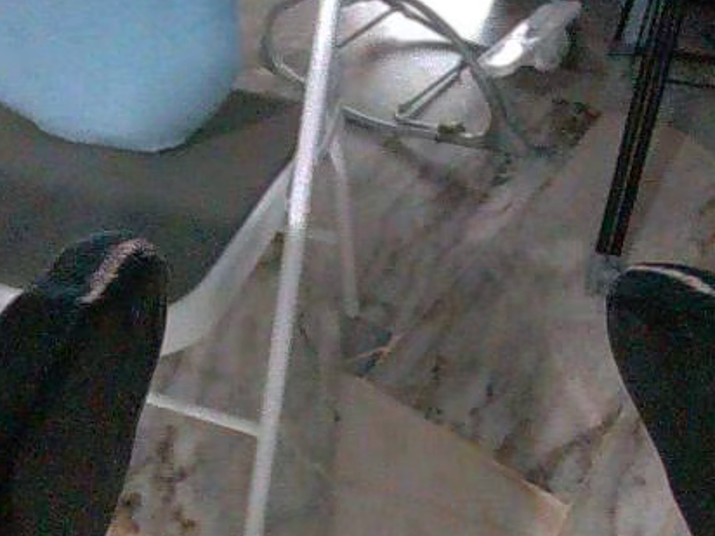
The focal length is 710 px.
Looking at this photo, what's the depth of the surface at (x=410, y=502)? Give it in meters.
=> roughly 0.863 meters
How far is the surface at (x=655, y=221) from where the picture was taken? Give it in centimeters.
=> roughly 122.3 centimeters
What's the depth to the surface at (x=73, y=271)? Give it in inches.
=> roughly 3.3 inches
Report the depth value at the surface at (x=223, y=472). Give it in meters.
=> roughly 0.884 meters
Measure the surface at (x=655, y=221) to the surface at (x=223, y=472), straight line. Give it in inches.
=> roughly 32.7 inches
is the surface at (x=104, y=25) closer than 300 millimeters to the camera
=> no
